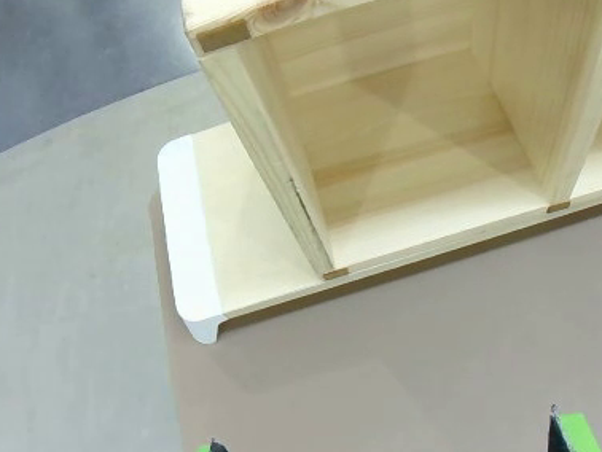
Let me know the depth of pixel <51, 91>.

61.0 in.

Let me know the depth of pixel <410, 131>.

19.4 in.

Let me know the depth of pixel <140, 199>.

26.1 in.

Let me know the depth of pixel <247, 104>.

10.3 in.

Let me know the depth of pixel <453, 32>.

19.8 in.

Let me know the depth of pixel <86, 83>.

60.0 in.

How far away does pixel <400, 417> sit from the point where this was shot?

18.0 in.

